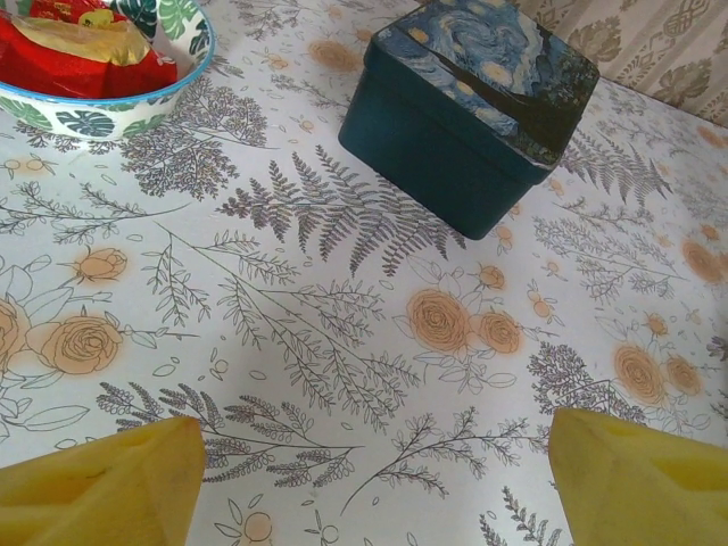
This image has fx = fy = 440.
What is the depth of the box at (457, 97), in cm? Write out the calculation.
True span ≈ 12.5 cm
Edge pixels: (373, 36), (553, 167)
Span in the image = √((553 − 373)² + (167 − 36)²) = 223 px
Depth = focal length × true span ÷ span in the image = 440 × 12.5 ÷ 223 = 24.7 cm
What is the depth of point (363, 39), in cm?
39.0
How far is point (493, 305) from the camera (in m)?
0.277
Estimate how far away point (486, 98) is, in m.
0.258
